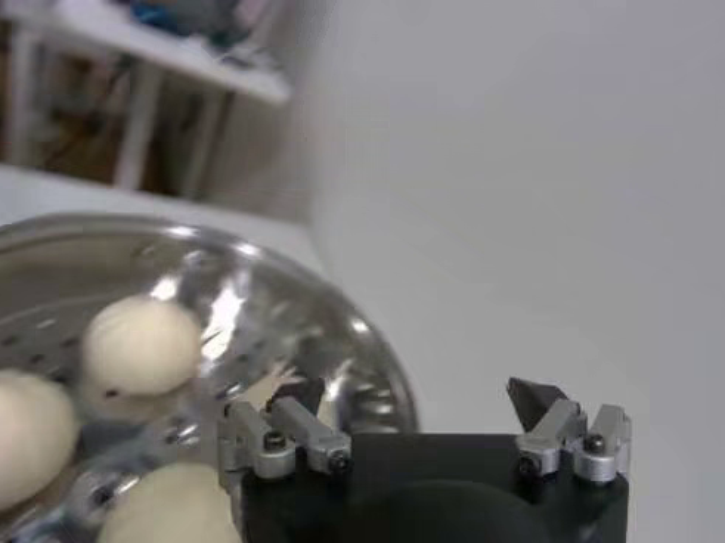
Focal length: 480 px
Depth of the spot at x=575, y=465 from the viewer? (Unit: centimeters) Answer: 14.9 centimeters.
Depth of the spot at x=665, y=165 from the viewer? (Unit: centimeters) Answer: 40.0 centimeters.
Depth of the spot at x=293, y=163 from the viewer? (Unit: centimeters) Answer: 114.0 centimeters.
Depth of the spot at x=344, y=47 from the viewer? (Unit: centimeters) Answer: 99.5 centimeters.
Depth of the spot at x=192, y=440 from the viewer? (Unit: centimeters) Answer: 32.6 centimeters.
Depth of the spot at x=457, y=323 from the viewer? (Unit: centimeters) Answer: 60.2 centimeters.
